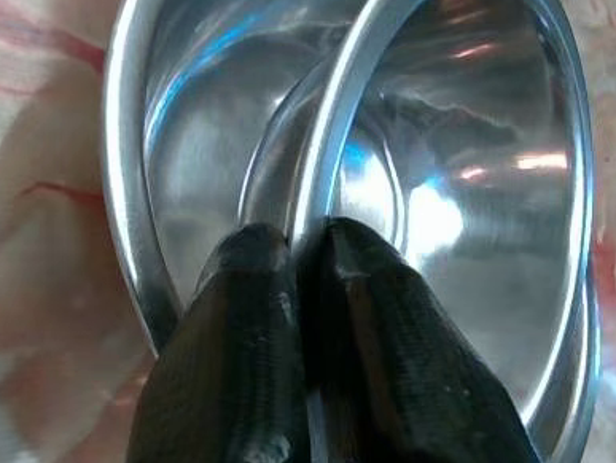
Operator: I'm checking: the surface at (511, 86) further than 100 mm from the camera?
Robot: Yes.
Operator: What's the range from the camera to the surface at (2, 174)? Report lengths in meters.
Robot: 0.131 m.
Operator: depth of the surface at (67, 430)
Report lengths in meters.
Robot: 0.127 m.
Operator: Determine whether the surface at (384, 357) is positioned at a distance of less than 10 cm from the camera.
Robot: Yes.
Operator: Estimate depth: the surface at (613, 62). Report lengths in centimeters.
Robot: 43.7 cm.
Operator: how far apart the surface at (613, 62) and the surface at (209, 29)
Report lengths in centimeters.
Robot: 36.5 cm.
